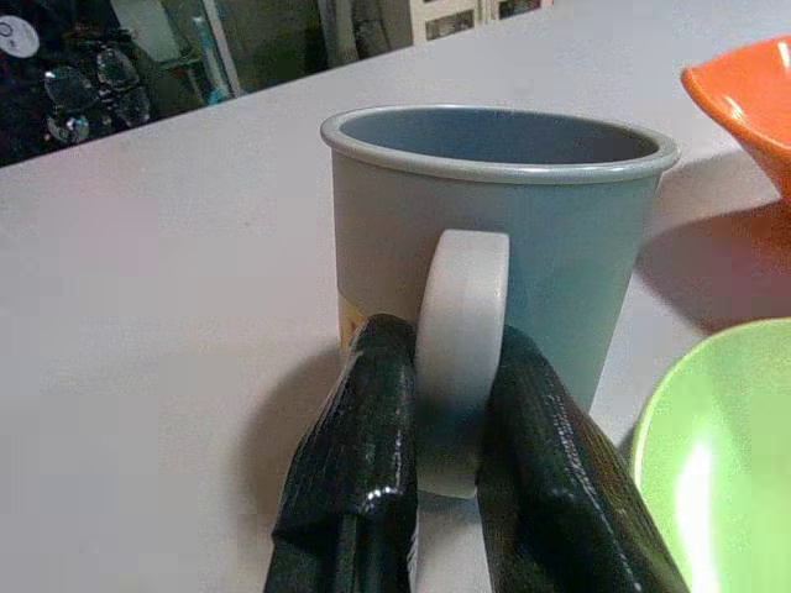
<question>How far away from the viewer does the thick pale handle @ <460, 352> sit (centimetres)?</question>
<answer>Depth: 7.1 centimetres.</answer>
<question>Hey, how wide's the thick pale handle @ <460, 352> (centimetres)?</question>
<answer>roughly 1.2 centimetres</answer>
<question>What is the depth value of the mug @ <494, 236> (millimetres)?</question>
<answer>Around 90 millimetres.</answer>
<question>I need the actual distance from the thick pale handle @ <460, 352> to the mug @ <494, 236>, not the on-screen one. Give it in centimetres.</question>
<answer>It comes to 2.8 centimetres.</answer>
